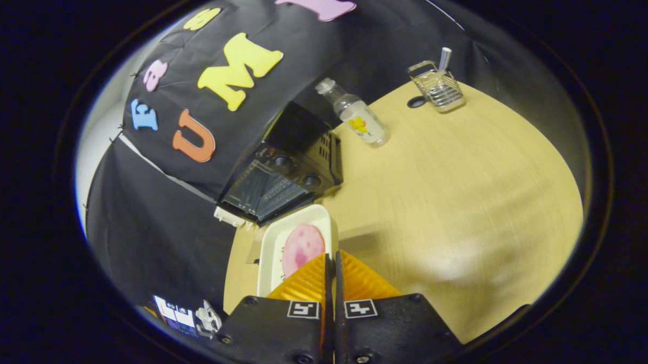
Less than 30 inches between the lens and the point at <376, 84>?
Yep.
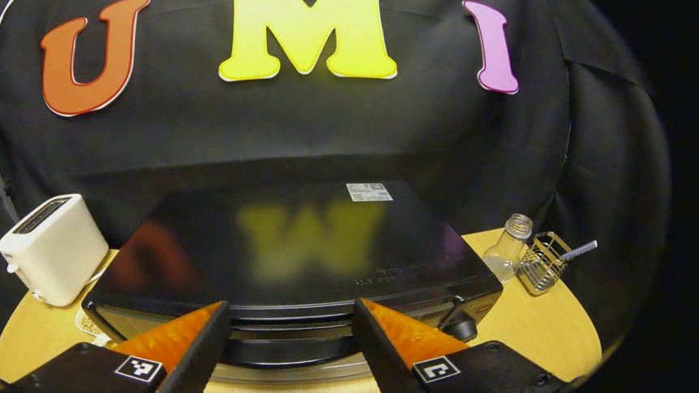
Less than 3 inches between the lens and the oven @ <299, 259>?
Nope.
